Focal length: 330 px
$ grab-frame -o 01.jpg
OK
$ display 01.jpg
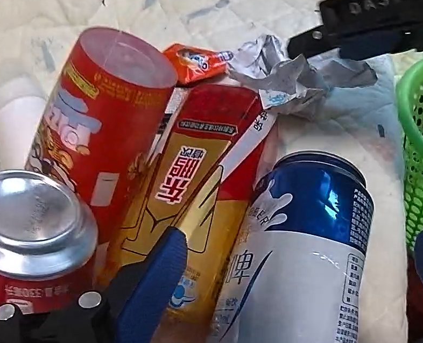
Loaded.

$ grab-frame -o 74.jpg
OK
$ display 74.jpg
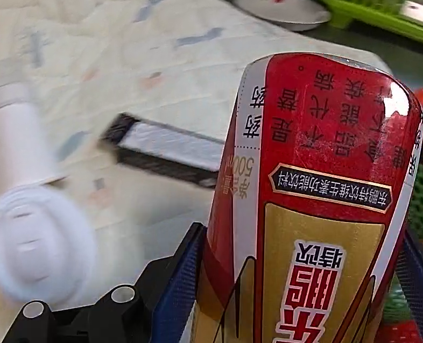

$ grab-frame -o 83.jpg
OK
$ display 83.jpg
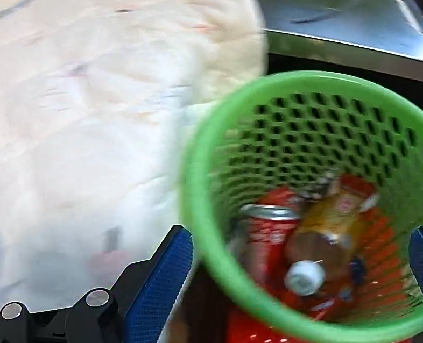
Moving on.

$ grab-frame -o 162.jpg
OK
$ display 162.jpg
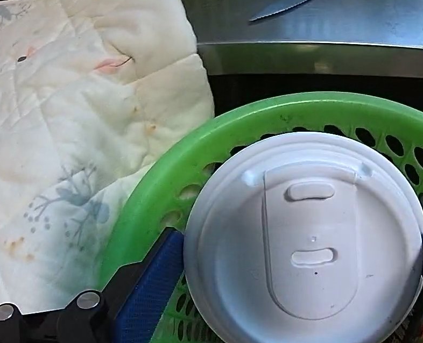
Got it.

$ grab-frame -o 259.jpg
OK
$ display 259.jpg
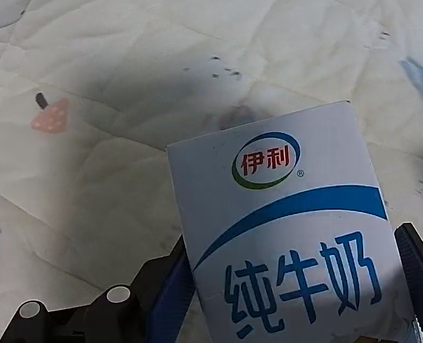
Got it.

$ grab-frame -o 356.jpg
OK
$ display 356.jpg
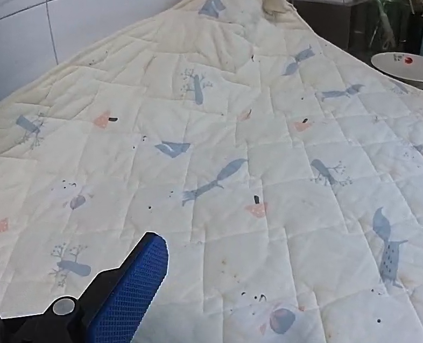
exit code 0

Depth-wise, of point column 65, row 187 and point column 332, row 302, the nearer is point column 332, row 302.
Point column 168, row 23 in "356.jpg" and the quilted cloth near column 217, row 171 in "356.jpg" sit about 28 centimeters from each other.
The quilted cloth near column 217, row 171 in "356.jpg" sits 40 centimeters from the camera.
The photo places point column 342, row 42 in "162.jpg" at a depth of 20 centimeters.
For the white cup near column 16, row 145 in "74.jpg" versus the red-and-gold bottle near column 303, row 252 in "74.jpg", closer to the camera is the red-and-gold bottle.
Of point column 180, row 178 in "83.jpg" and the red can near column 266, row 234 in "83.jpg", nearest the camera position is point column 180, row 178 in "83.jpg".
